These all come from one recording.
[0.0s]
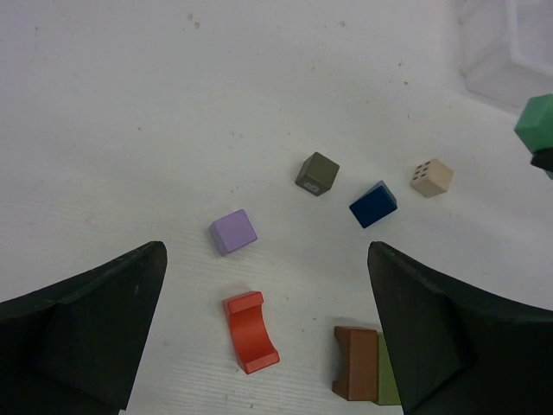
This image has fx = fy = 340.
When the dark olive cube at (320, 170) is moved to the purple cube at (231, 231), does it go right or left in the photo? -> left
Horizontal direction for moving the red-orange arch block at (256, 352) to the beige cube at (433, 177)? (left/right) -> right
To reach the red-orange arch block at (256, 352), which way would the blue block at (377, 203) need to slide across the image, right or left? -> left
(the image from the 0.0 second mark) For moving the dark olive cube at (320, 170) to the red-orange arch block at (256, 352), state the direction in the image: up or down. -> down
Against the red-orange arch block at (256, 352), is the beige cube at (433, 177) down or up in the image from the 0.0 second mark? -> up
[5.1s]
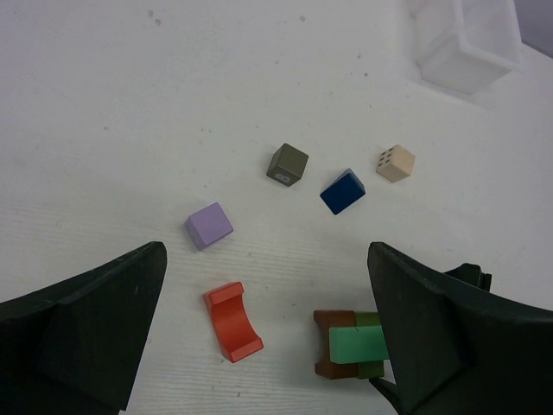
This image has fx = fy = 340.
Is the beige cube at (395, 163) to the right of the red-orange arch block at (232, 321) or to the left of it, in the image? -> right
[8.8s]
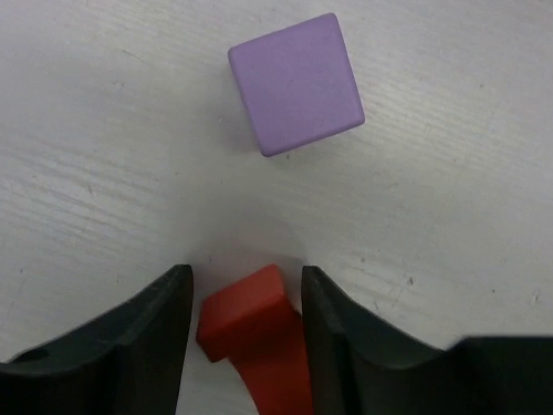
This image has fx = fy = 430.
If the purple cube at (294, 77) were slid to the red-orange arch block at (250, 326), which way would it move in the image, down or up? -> down
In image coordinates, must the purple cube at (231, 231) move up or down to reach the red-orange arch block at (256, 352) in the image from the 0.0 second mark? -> down
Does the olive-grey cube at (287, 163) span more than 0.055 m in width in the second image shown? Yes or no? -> no
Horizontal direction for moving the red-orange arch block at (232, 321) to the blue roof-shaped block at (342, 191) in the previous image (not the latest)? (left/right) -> right
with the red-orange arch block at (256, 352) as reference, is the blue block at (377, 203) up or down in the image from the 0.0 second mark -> up
